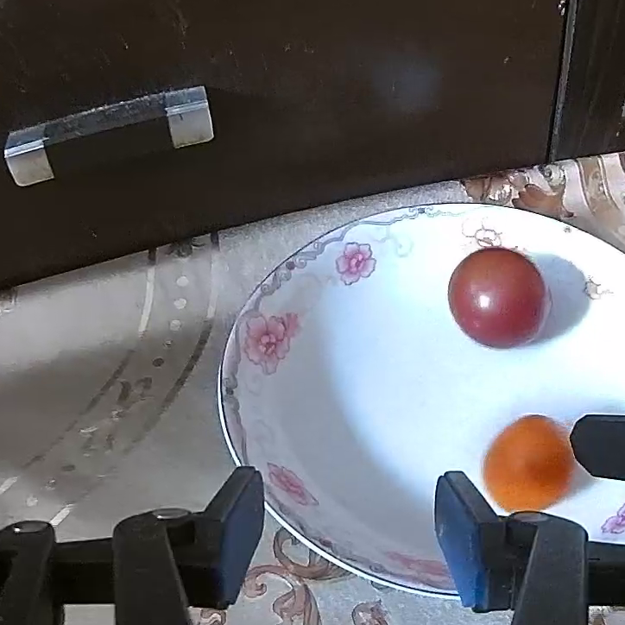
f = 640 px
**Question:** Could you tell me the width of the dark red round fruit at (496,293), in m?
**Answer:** 0.04

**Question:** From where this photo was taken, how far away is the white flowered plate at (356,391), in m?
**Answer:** 0.26

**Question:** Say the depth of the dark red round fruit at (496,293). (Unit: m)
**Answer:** 0.25

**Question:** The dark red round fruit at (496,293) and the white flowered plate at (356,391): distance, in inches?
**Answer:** 3

